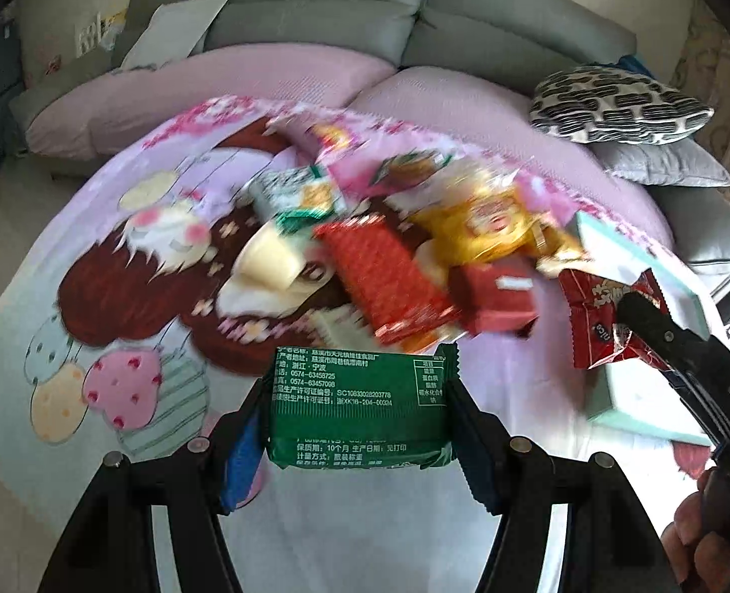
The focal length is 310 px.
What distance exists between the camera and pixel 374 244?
8.59 inches

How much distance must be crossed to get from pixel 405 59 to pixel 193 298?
955 millimetres

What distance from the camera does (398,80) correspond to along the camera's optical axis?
546mm

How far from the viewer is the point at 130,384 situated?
148 millimetres

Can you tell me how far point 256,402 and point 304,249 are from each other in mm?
155

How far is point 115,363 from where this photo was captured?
0.151 metres

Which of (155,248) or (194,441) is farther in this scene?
(155,248)

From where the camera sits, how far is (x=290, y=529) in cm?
12.2

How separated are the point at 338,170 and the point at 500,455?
0.922 ft

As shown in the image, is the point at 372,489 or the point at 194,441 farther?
the point at 372,489

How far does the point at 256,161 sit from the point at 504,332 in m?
0.266

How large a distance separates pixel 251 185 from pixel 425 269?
156 mm

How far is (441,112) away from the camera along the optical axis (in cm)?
43.6

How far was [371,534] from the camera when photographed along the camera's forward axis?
12.6 cm

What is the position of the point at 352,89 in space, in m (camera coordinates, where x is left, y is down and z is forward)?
(0.023, -0.425, 0.530)

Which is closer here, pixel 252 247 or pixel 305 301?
pixel 252 247

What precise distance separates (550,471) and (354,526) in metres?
0.115

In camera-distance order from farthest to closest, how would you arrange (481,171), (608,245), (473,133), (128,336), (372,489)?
(473,133) > (608,245) > (481,171) > (128,336) > (372,489)

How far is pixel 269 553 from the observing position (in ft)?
0.366

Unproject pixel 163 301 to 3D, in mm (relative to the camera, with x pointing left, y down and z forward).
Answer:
(140, 3, 183)

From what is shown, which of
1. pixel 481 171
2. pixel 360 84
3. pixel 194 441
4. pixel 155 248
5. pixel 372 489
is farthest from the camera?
pixel 360 84

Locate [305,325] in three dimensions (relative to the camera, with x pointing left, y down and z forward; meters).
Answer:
(0.038, 0.018, 0.192)

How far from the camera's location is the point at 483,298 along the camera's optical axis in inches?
7.17
